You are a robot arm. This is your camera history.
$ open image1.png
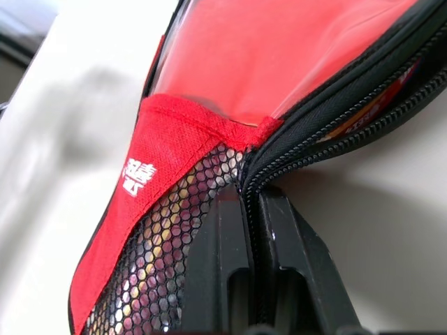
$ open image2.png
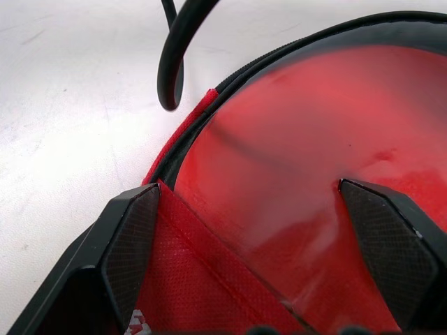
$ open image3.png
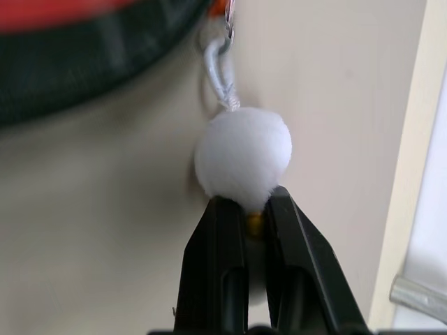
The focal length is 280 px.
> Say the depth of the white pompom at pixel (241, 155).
about 7.7 centimeters
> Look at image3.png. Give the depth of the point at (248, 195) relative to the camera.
about 7.5 centimeters
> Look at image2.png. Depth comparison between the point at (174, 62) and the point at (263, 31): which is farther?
the point at (263, 31)
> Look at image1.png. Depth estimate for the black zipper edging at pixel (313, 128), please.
about 7.5 centimeters
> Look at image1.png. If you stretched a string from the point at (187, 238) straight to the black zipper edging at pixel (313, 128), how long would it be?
about 5.4 centimeters
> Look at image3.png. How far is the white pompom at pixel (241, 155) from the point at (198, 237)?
about 2.5 centimeters
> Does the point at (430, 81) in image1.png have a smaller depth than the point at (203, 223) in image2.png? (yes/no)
yes
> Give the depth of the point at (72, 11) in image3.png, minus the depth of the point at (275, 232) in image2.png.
-2.1 centimeters
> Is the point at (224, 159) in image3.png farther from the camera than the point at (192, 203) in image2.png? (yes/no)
no
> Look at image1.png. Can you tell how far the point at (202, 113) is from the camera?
about 10.7 centimeters
